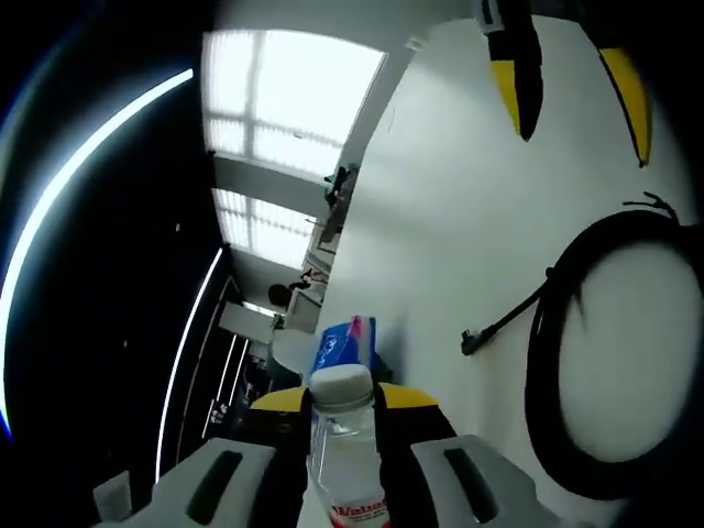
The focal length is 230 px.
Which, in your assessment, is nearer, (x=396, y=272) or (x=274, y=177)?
(x=396, y=272)

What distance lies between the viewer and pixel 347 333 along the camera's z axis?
256mm

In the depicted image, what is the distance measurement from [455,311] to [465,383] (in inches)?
2.52

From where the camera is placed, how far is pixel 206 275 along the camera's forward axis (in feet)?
12.711

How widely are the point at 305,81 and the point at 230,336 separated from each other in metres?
5.336

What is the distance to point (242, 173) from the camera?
105.74 inches

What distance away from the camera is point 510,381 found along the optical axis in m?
0.107

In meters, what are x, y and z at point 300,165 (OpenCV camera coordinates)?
(-0.562, -1.351, 2.496)

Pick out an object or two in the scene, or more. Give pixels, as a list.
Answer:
- clear bottle (343, 440)

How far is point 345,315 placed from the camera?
0.564 m

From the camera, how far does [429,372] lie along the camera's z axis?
0.191m

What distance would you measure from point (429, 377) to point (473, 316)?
2.74 inches

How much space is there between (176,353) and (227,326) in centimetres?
182.2

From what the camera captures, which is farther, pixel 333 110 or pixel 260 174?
pixel 260 174

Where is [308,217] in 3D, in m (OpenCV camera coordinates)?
(-0.581, -0.910, 3.301)

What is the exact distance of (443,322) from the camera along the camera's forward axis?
198mm

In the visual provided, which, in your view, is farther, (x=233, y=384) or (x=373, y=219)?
(x=233, y=384)

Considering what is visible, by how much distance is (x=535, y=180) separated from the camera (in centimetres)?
12.0
